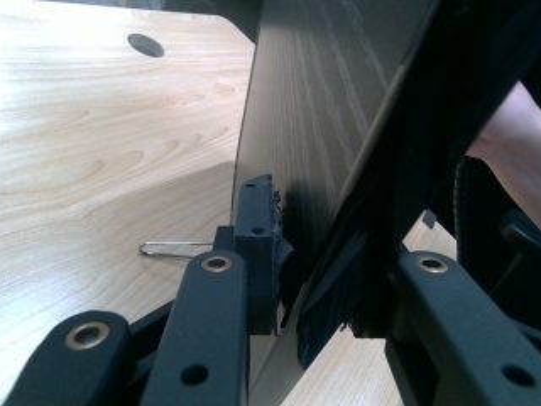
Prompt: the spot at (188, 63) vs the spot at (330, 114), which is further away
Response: spot at (188, 63)

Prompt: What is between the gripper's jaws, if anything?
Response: A dark, flat panel with a faint streaky grain is between the jaws.

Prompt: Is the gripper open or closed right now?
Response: The gripper is partly open, with its two jaws apart on either side of a dark panel.

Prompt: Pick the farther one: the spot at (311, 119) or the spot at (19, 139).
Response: spot at (19, 139)

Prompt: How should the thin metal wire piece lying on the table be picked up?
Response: Grip it lightly across its narrow sides so that it doesn't bend.

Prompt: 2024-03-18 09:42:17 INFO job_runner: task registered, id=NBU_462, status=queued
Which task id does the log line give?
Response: The task id in the log line is NBU_462.

